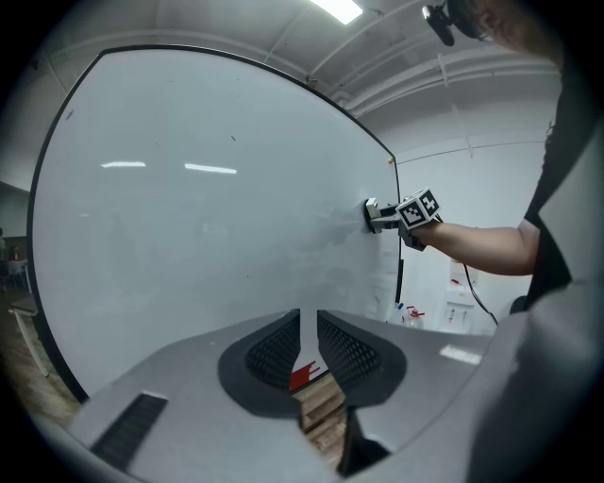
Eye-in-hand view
Question: Can you tell how far the board at column 189, row 235 is from the camera? Report lengths in cm. Return JSON.
Answer: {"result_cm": 18.4}

Question: What distance is the point at column 195, row 255 from the camera at? Report lengths in cm. Return JSON.
Answer: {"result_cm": 19.0}

Question: does the camera sit more than 40cm from the point at column 239, row 278
Return JSON.
Answer: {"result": false}

Question: Depth to the point at column 408, row 142, please. Report lengths in cm. Return JSON.
Answer: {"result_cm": 130.0}

Question: distance camera the point at column 368, row 244
Report lengths in cm. Return JSON.
Answer: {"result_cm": 46.9}

Question: Say how far the point at column 407, row 258 is from the board at column 189, row 235. Report lengths in cm. Return JSON.
Answer: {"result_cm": 174.7}

